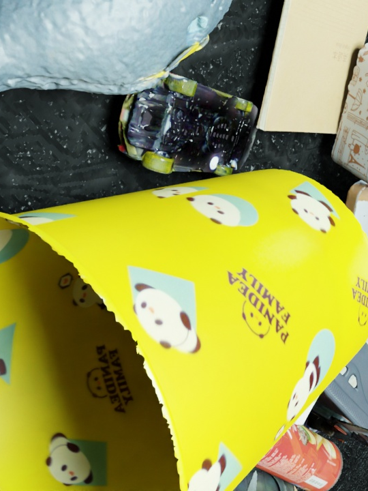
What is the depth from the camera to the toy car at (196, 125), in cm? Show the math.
Opposite edges: (118, 125), (256, 125)
Actual size parallel to the image plane ≈ 10.9 cm
Apparent size = 256 − 118 = 138 px
Focal length ≈ 630 px
Depth = focal length × actual size / apparent size = 630 × 10.9 / 138 = 49.8 cm
